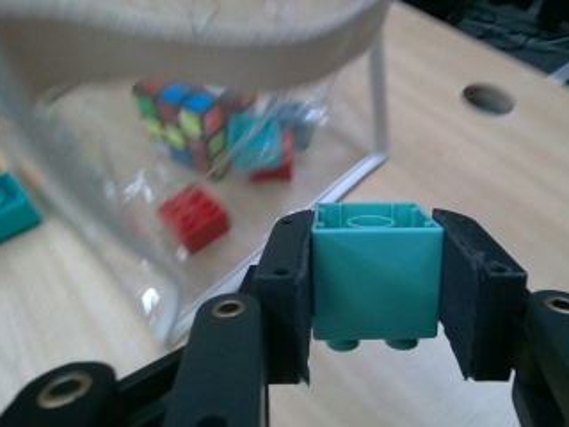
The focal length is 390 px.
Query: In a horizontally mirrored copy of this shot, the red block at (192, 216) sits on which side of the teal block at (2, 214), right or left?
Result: left
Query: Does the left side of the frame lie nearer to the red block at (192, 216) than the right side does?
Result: yes
